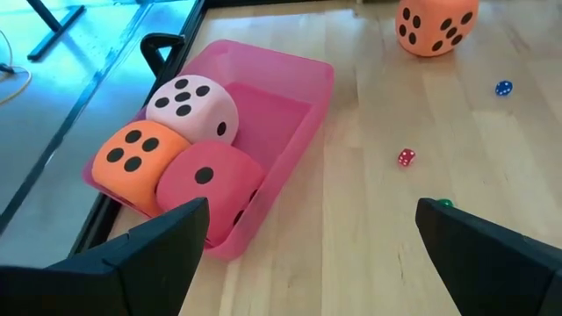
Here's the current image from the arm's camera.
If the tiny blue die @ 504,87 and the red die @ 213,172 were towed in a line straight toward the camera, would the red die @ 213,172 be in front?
yes

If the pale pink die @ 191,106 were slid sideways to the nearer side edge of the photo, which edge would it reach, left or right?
left

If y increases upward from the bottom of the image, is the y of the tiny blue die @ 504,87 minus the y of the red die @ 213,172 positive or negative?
positive

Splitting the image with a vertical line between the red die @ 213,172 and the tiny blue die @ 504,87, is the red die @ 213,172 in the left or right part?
left

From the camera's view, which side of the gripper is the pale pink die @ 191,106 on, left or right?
left

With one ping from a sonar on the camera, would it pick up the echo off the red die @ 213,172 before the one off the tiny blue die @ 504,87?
yes

